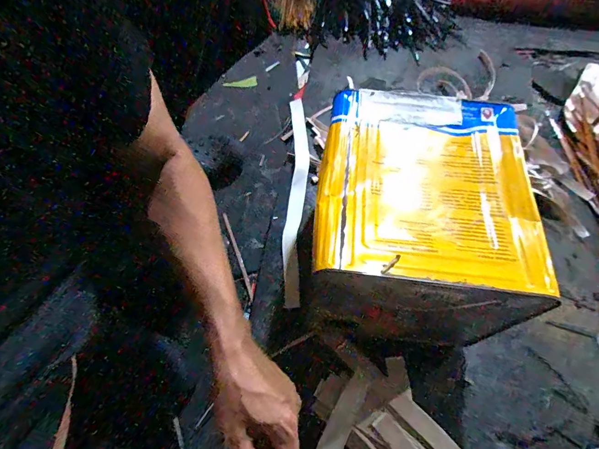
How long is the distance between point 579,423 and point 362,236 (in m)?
0.456

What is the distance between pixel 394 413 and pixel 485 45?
85.3cm

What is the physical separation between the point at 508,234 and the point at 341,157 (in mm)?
195

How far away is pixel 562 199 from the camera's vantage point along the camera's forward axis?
66.0cm

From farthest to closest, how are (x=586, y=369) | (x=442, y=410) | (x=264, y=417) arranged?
1. (x=586, y=369)
2. (x=442, y=410)
3. (x=264, y=417)

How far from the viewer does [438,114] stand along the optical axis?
43.6 cm

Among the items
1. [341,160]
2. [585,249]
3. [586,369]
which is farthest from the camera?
[585,249]

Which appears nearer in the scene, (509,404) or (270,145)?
(509,404)

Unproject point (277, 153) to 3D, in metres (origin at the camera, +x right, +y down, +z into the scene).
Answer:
(-0.045, -0.142, 0.700)

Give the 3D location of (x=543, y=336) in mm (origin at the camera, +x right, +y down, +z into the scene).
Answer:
(372, 170, 532)

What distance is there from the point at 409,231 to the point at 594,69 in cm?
79.5

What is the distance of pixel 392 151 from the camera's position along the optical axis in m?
0.418

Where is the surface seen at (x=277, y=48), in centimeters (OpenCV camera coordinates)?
(-5.3, -43.0, 85.1)

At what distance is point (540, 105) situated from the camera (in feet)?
2.583

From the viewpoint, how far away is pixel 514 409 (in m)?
0.486

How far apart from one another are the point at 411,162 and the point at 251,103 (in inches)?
18.35

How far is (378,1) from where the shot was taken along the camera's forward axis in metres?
0.852

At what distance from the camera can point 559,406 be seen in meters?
0.504

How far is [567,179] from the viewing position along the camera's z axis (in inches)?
26.83

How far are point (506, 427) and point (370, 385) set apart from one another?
0.187m

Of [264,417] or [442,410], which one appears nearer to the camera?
[264,417]

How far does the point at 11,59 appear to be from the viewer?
282 millimetres

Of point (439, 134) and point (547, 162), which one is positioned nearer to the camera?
point (439, 134)
